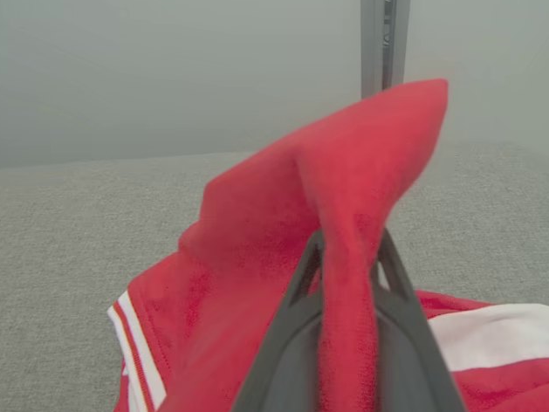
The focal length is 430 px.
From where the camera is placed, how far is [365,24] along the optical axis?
561 mm

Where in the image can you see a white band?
(508, 331)

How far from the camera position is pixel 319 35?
57.4 cm

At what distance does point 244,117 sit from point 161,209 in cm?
36.4

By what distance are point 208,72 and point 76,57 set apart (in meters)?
0.176

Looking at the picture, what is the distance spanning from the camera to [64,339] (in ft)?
0.876

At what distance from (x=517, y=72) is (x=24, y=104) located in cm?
73.9

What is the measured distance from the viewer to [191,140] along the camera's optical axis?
2.329 feet

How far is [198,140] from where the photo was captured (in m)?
0.710

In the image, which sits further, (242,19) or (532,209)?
(242,19)

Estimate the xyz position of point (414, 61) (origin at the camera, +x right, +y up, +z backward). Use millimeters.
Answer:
(205, 212, -595)

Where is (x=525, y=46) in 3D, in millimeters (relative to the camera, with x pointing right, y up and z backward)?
(367, 232, -562)

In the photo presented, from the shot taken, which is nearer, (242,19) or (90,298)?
(90,298)

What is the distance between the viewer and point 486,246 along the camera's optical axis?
0.278m

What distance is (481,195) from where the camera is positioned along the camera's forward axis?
0.319m

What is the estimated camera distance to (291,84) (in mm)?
631

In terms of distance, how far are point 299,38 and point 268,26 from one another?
0.046 m
